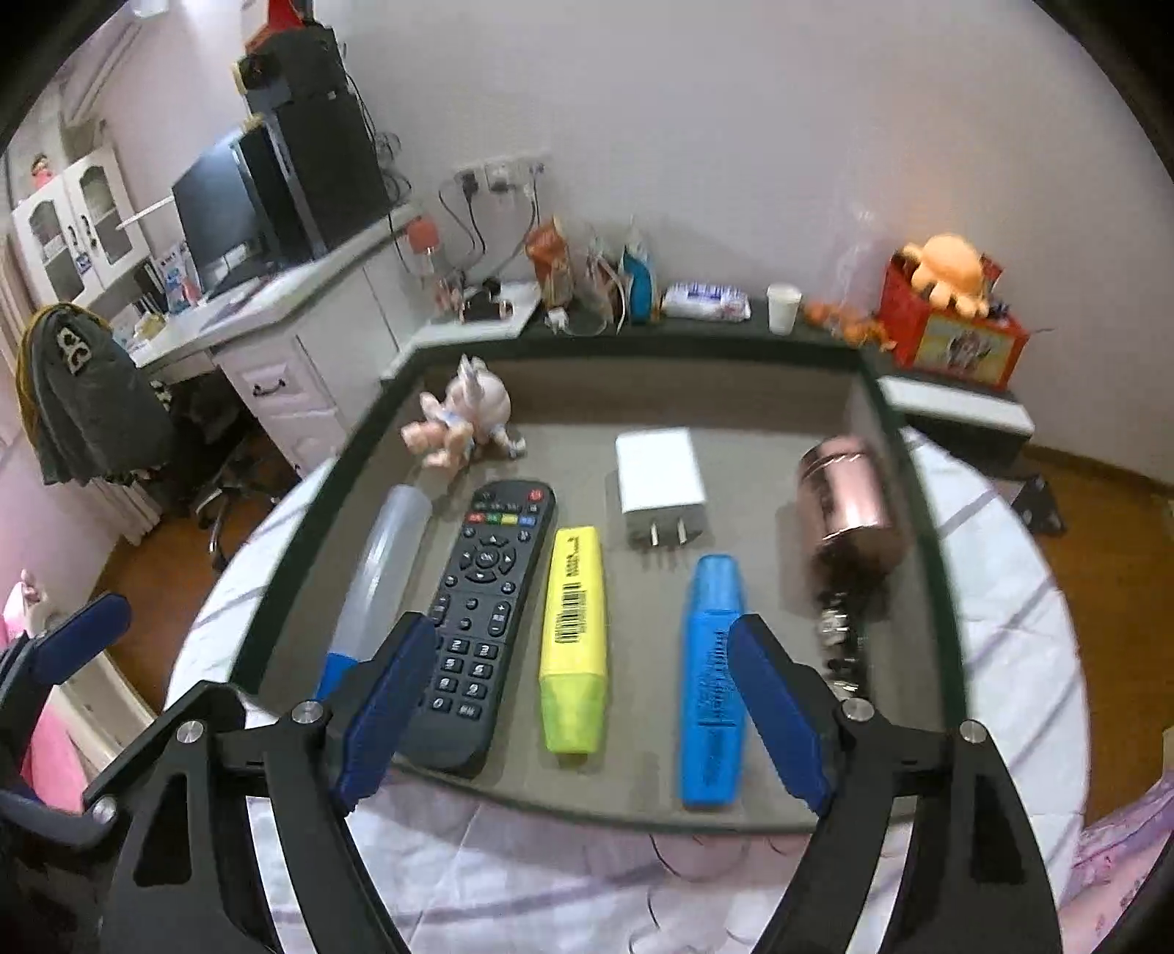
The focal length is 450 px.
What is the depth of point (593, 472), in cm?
24.9
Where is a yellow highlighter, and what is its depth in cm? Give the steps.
Location: (572, 674)
Edge pixels: (542, 640), (606, 640)
Size in pixels = 606 − 542 = 64 px
True size ≈ 2.5 cm
Depth = focal length × true size ÷ size in pixels = 450 × 2.5 ÷ 64 = 17.6 cm
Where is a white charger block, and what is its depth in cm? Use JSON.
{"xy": [662, 492], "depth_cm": 20.5}
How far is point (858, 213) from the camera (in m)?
0.62
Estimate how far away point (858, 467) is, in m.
0.17
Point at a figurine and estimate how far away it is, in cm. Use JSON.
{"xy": [478, 409], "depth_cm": 24.7}
